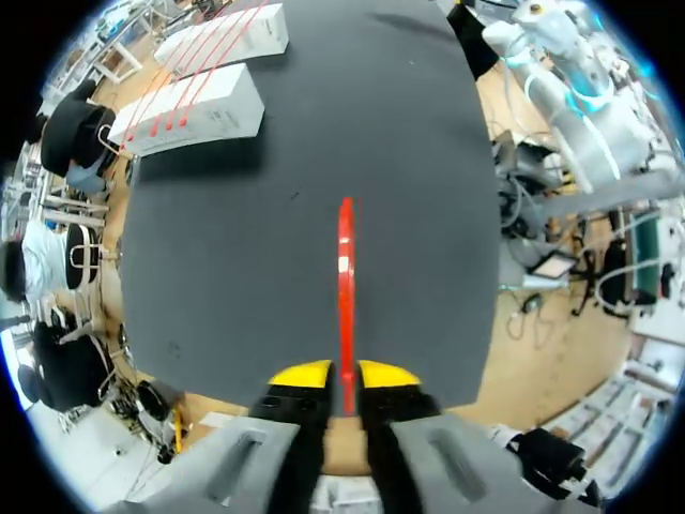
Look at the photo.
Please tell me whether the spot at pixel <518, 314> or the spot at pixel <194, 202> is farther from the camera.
the spot at pixel <518, 314>
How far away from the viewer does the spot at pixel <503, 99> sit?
approximately 44.5 inches
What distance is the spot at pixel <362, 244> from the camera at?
approximately 11.7 inches
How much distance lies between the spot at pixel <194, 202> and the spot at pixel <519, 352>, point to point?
approximately 69.1 inches
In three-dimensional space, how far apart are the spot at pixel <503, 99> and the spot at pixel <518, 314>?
approximately 65.7 inches
